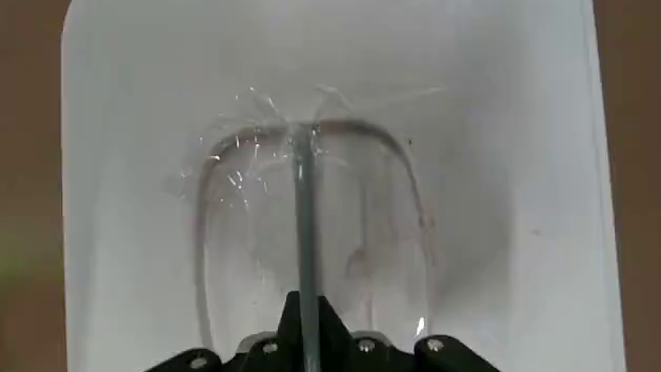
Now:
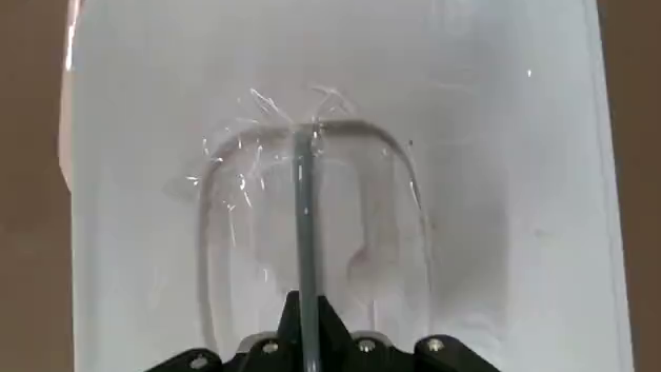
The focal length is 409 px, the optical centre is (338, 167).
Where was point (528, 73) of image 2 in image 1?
out of view
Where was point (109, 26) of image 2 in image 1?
out of view
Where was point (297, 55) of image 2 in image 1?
out of view
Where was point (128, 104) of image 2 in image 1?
out of view
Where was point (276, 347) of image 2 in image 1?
on the gripper
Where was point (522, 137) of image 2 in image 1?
out of view
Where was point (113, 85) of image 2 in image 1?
out of view
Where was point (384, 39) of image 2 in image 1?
out of view
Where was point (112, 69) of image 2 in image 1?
out of view
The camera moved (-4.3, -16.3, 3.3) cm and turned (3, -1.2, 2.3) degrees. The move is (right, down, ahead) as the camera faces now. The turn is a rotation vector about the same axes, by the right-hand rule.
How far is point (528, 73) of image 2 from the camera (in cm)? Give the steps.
Match in image 1: out of view, so can't triangulate
Depth by eye ~ 19.4 cm
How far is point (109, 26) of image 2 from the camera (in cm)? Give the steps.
Match in image 1: out of view, so can't triangulate
Depth by eye ~ 22.5 cm
